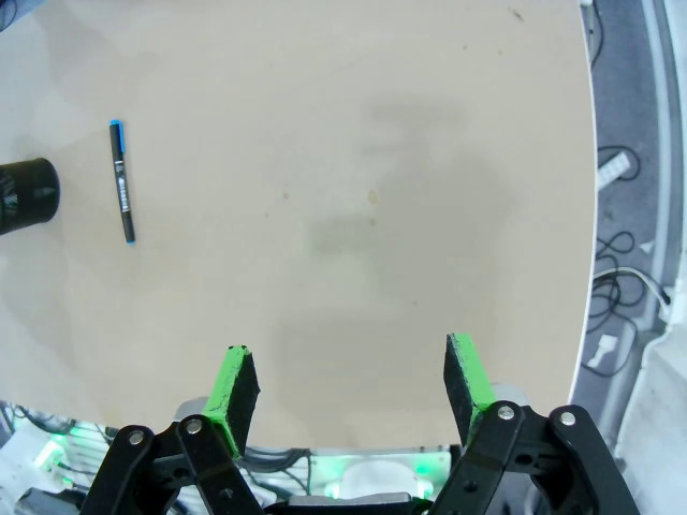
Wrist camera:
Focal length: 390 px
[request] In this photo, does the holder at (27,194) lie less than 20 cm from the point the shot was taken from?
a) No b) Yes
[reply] a
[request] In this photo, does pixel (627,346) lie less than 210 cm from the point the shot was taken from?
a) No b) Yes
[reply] b
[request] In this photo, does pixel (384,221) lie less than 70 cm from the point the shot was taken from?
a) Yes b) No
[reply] a
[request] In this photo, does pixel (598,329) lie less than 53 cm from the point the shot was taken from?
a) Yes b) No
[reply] b
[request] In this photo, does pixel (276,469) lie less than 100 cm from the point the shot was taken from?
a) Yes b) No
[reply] a
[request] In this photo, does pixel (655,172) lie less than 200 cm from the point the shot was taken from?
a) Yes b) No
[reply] a
